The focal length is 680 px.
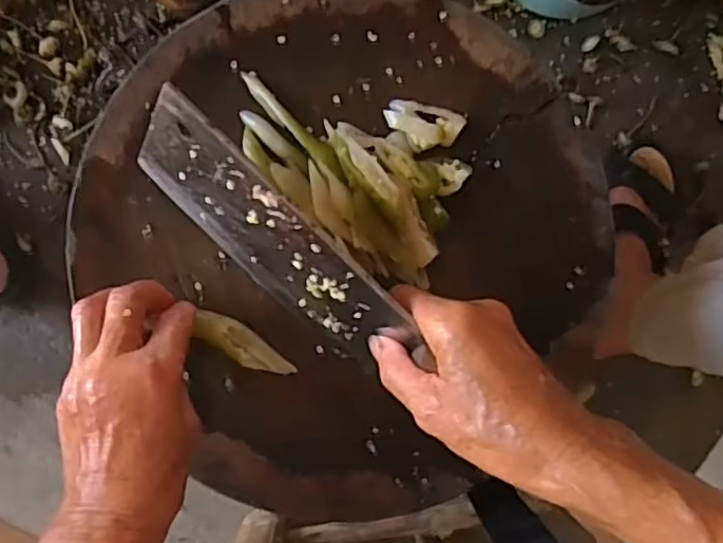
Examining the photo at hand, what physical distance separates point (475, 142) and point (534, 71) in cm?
6.3

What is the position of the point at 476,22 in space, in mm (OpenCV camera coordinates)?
(78, -168, 460)

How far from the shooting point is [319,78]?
1.463 feet

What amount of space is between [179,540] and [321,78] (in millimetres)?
547

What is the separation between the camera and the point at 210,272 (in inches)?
17.30

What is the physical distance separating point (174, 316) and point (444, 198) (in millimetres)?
186

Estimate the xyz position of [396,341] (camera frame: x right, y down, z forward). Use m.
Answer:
(0.019, 0.038, 0.367)

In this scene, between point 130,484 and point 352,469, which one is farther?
point 352,469

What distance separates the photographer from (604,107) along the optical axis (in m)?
0.767

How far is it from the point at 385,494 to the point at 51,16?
0.593m

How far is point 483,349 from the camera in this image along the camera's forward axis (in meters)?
0.322

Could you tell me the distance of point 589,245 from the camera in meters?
0.460

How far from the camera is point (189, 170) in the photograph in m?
0.376

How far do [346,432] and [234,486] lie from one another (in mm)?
81

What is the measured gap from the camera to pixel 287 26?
0.443m

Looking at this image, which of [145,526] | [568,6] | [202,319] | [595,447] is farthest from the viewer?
[568,6]

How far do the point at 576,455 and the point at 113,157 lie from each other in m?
0.323

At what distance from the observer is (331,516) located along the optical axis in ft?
1.446

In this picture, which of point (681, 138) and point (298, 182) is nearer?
point (298, 182)

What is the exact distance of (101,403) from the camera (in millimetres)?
344

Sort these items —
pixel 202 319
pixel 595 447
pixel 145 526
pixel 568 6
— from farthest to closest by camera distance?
pixel 568 6 > pixel 202 319 > pixel 145 526 > pixel 595 447

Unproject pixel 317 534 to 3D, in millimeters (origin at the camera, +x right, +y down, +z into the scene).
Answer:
(-43, 253, 658)
